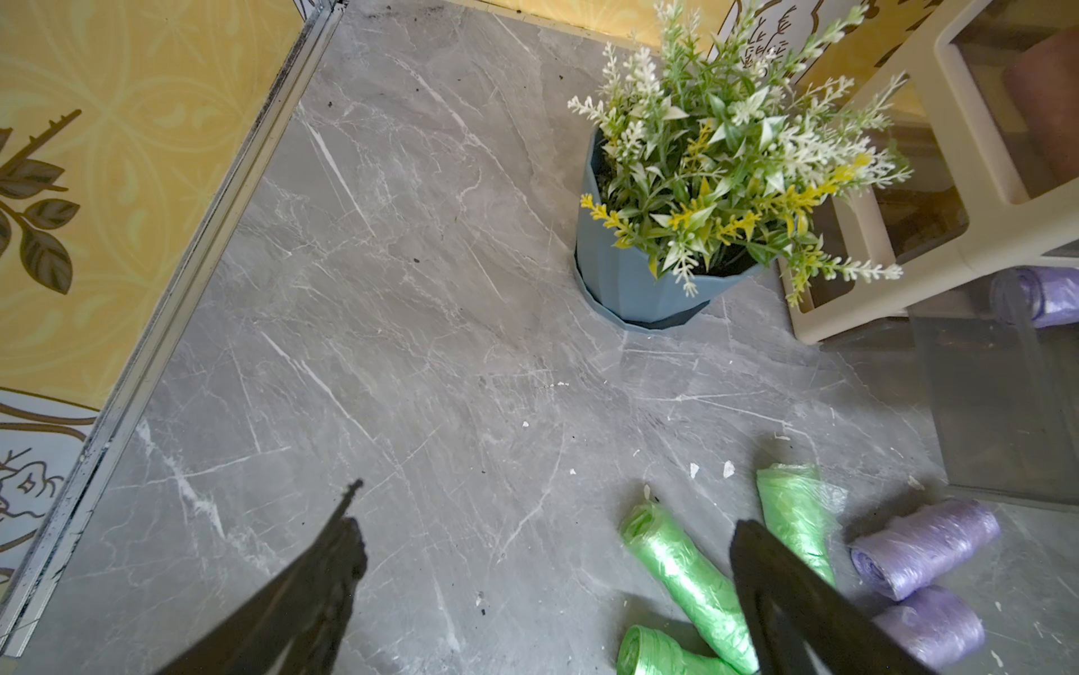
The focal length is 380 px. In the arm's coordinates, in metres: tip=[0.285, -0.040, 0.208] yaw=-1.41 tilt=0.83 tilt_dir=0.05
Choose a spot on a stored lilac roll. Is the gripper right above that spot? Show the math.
Stored lilac roll: at (930, 540)
Going straight down, the gripper lands at: (510, 498)
Error right in the image ≈ 0.305 m
Error up in the image ≈ -0.027 m
Image right, in the arm's axes = (cos(yaw), sin(yaw)) = (cos(-1.41), sin(-1.41)) = (0.160, -0.987)
Image up, in the arm's axes = (-sin(yaw), cos(yaw)) = (0.987, 0.160)
Move = error right × image right + error up × image up = 0.305 × (0.160, -0.987) + (-0.027) × (0.987, 0.160) = (0.022, -0.305) m
New position = tip + move = (0.285, -0.040) + (0.022, -0.305) = (0.307, -0.345) m
Distance to move = √(0.022² + (-0.305)²) = 0.306 m
Lined up (within 0.02 m)? 0.306 ≥ 0.02, so no
